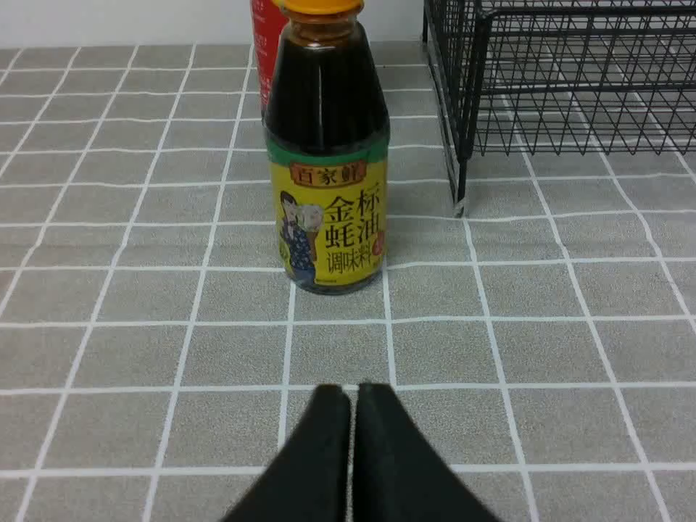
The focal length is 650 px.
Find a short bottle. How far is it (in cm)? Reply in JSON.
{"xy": [328, 167], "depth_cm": 28.3}
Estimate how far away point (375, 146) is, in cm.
28.8
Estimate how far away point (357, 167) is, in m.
0.287
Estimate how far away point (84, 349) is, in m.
0.309
